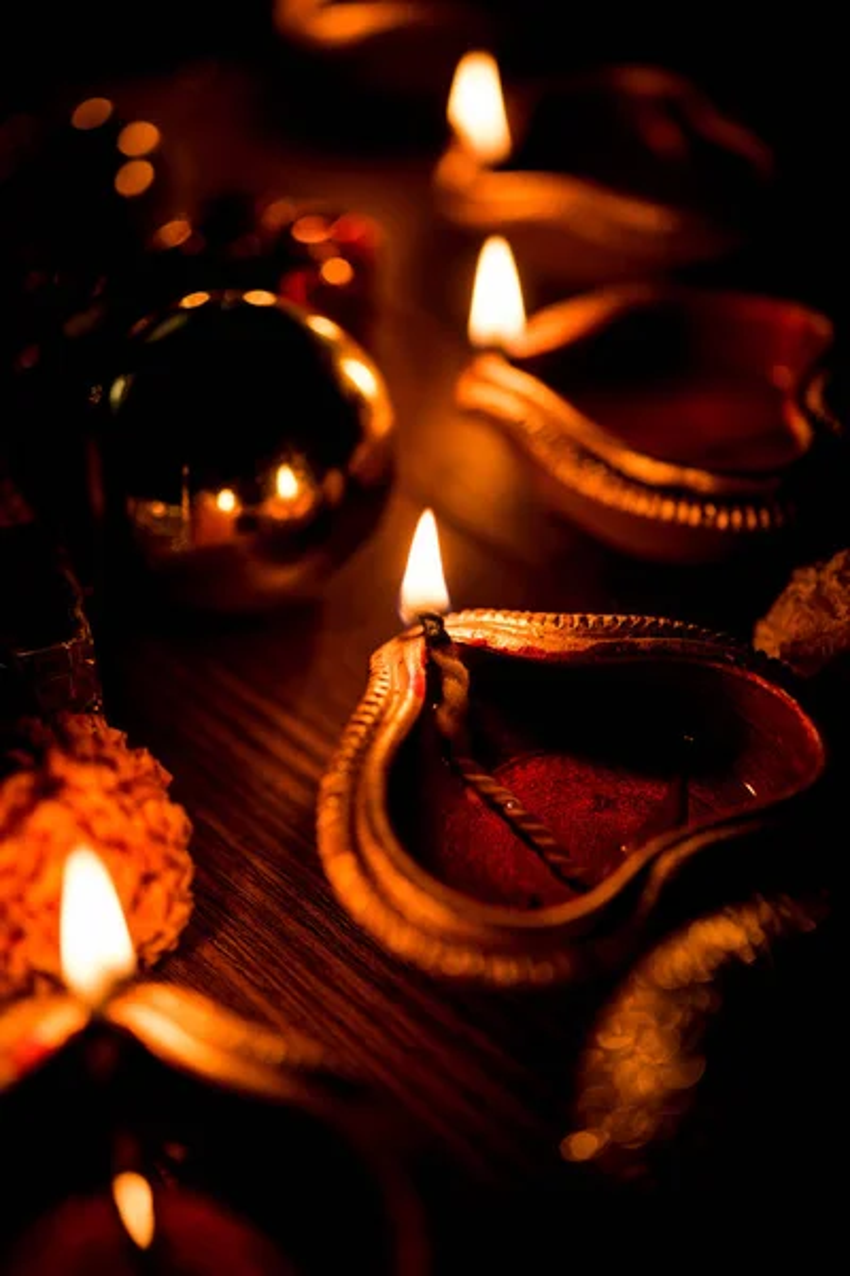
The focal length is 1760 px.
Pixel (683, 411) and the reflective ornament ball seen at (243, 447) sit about 10.6cm from each other.
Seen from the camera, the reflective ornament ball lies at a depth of 27.5cm.
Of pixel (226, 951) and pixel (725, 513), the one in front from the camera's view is pixel (226, 951).
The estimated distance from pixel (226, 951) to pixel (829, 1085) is 8.6cm.
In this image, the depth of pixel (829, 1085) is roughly 23.4cm.
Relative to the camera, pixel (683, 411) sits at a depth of 34.4cm.
